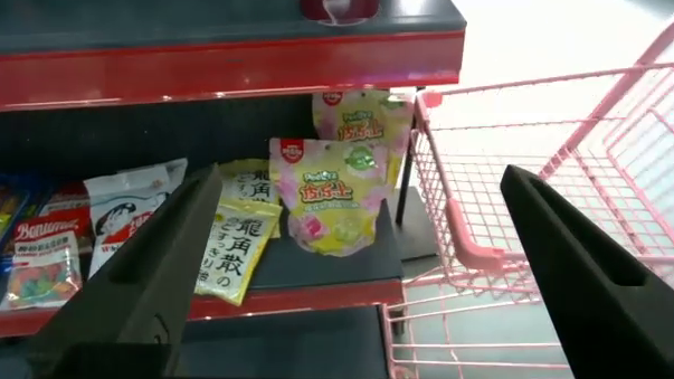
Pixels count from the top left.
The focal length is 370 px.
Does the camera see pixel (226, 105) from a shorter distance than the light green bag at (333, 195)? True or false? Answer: False
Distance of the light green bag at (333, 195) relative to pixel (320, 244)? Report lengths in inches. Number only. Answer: 4.0
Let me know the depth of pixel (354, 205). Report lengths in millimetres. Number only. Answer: 566
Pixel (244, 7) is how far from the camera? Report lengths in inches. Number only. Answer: 12.2
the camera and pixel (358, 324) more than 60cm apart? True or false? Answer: True
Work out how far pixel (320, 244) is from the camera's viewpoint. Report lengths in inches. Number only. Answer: 24.0
